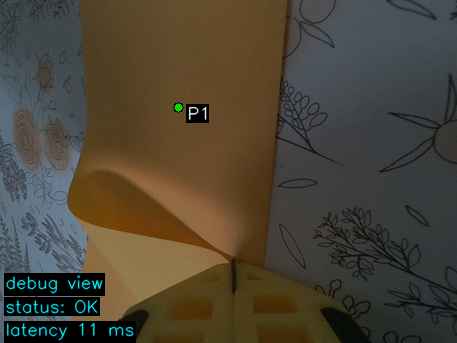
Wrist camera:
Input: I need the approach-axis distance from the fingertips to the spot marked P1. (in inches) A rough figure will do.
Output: 1
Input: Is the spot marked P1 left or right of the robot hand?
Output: left
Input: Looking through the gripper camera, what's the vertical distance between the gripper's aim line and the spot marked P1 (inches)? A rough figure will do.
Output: up: 2
